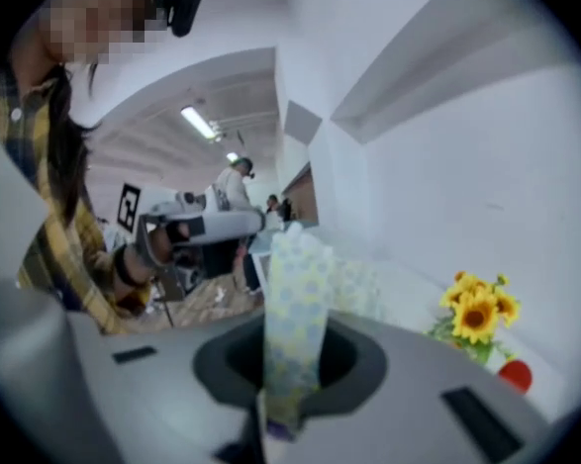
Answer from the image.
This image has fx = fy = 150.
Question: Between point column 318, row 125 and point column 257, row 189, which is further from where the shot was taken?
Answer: point column 257, row 189

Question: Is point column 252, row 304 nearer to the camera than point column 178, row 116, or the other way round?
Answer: point column 252, row 304

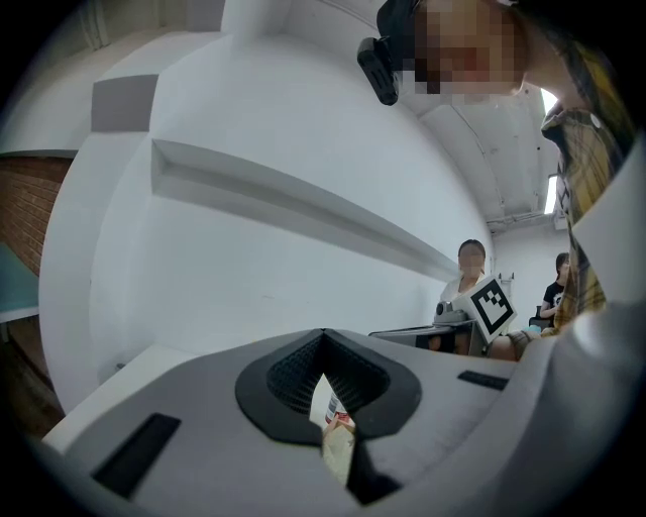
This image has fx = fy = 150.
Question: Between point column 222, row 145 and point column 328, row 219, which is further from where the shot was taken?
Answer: point column 328, row 219

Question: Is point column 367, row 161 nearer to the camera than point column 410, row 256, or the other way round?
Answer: point column 367, row 161

